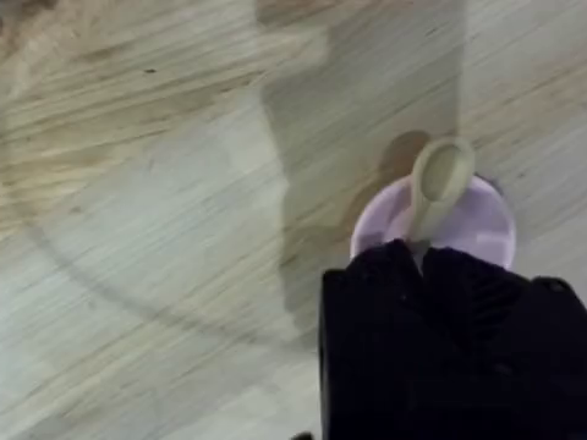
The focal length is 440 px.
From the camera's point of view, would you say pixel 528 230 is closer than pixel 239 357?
Yes

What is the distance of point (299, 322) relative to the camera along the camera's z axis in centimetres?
23.5

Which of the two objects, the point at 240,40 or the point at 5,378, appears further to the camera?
the point at 5,378

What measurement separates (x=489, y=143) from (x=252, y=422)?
0.198 m

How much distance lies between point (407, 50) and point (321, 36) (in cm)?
3.8

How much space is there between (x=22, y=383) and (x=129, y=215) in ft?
0.382

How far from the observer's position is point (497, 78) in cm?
19.7

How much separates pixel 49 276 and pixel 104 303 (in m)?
0.029

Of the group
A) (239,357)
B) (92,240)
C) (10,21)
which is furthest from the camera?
(239,357)

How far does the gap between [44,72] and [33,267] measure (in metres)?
0.093

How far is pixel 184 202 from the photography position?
21.4 cm

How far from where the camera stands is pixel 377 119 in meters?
0.202

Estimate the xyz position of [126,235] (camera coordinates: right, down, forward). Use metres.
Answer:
(-0.080, 0.007, 0.219)

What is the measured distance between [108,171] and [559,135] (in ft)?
0.691

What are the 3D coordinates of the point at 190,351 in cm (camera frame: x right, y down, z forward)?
(-5.5, 7.0, 24.0)

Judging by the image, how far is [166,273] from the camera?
22.5cm

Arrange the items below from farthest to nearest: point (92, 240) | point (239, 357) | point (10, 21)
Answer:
1. point (239, 357)
2. point (92, 240)
3. point (10, 21)

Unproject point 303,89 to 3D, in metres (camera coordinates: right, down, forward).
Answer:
(0.005, -0.058, 0.198)

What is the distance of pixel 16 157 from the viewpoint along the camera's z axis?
0.677ft

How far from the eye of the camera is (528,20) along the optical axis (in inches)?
7.44

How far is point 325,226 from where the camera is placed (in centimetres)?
21.8

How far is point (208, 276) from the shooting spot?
22.6cm

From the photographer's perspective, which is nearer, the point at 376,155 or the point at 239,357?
the point at 376,155
